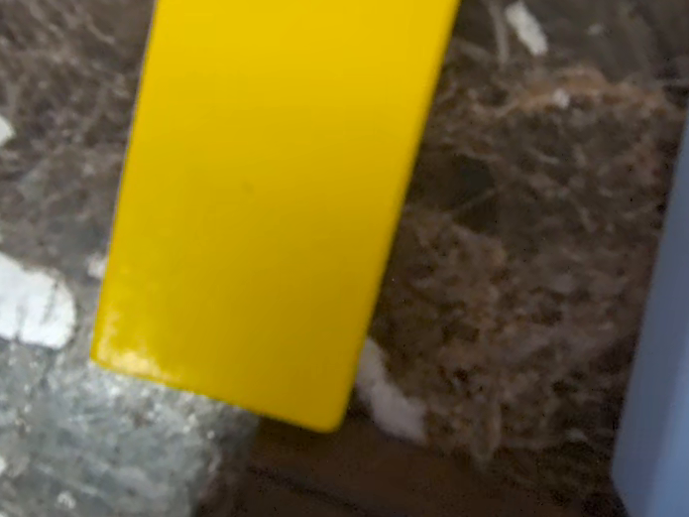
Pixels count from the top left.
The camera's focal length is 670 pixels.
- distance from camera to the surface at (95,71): 8.8cm
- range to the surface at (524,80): 8.2cm
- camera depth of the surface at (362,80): 6.9cm
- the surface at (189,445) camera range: 10.1cm
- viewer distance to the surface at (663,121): 8.1cm
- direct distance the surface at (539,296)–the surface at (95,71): 6.4cm
